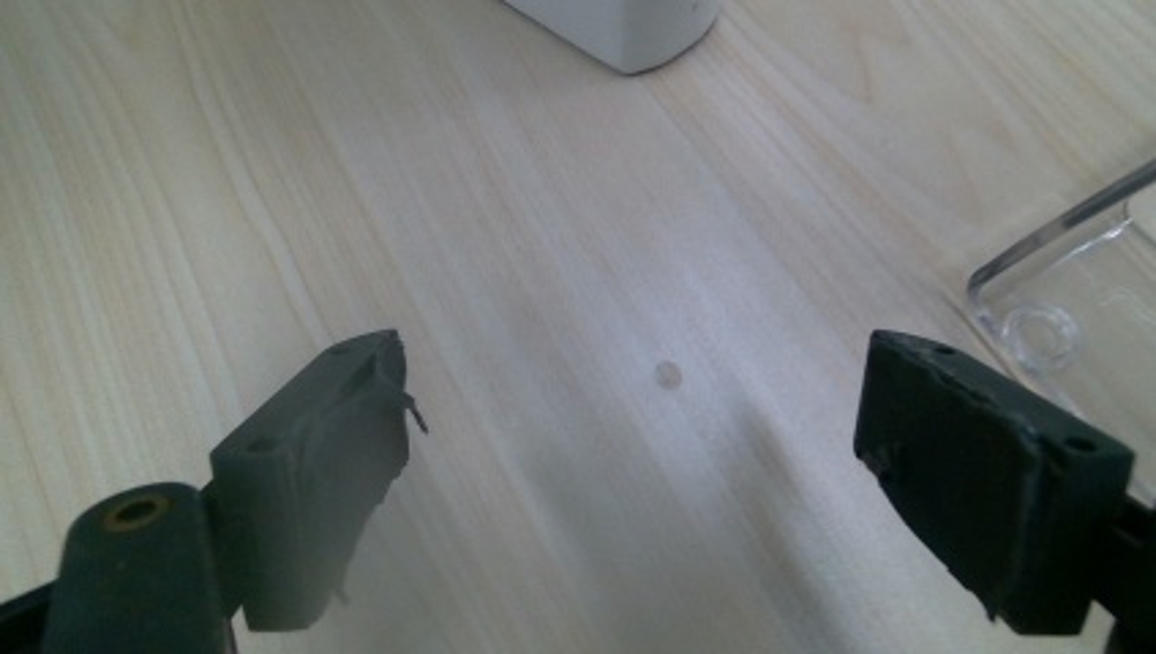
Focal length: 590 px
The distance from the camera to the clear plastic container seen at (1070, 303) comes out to 13.7 cm.
